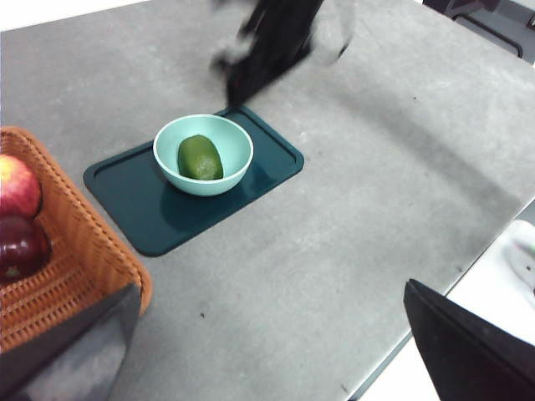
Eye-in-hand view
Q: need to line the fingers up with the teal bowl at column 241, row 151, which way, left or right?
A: left
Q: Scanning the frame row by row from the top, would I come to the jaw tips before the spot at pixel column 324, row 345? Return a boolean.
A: true
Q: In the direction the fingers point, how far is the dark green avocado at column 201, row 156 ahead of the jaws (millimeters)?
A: 353 millimeters
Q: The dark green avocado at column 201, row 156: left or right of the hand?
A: left
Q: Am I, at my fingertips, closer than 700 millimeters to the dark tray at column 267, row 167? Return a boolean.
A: true
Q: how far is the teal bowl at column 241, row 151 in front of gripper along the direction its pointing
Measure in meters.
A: 0.386 meters
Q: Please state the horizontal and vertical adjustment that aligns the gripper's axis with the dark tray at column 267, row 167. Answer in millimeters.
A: 9 millimeters to the left, 73 millimeters down
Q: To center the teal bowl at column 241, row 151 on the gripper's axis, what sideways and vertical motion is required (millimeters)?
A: 44 millimeters to the left, 43 millimeters down
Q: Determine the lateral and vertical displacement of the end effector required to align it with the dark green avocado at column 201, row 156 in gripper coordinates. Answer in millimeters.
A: 90 millimeters to the left, 41 millimeters down
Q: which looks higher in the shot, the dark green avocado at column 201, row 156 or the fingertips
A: the dark green avocado at column 201, row 156
